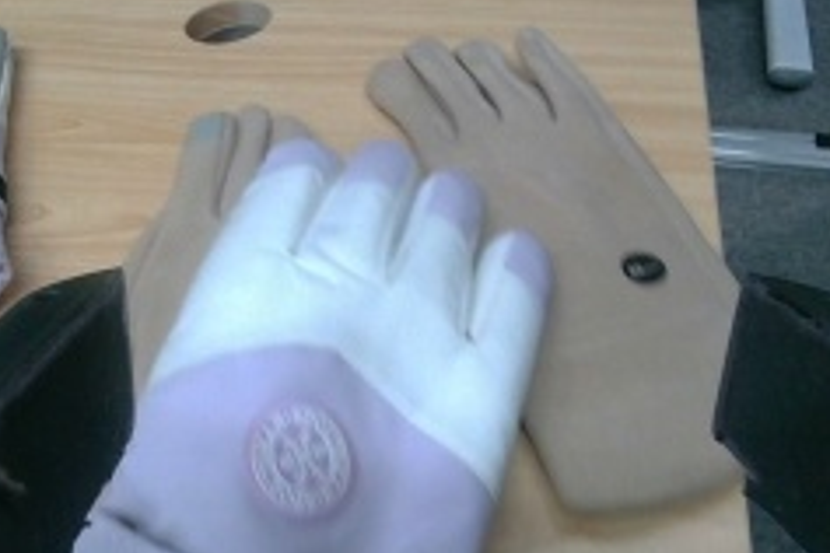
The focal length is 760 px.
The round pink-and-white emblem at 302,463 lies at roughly 0.19 m from the camera.
